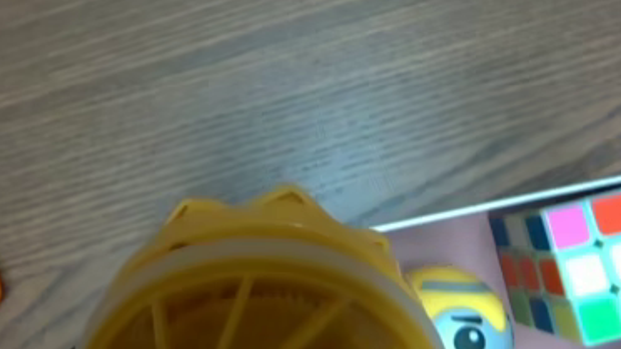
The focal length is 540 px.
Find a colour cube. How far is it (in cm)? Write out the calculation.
Position in the image: (605, 279)
Edge pixels: (586, 198), (620, 337)
Size in the image = √((620 − 586)² + (337 − 198)²) = 143 px
True size ≈ 5.6 cm
Depth = focal length × true size / size in the image = 540 × 5.6 / 143 = 21.1 cm
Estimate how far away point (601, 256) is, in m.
0.21
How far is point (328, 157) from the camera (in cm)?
28.0
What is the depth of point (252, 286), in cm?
7.0
